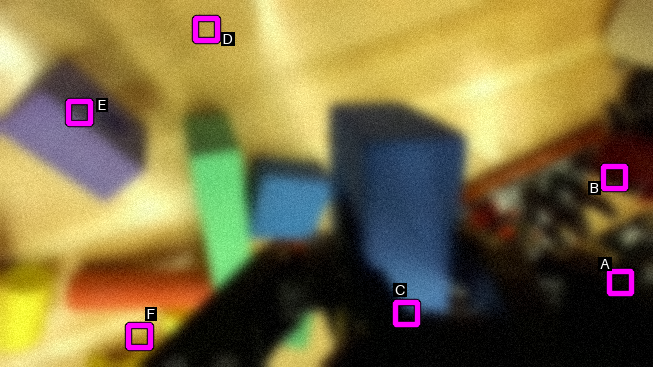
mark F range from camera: 0.44 meters.
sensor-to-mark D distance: 0.29 meters.
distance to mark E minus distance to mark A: 0.13 meters.
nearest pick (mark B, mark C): Mark C.
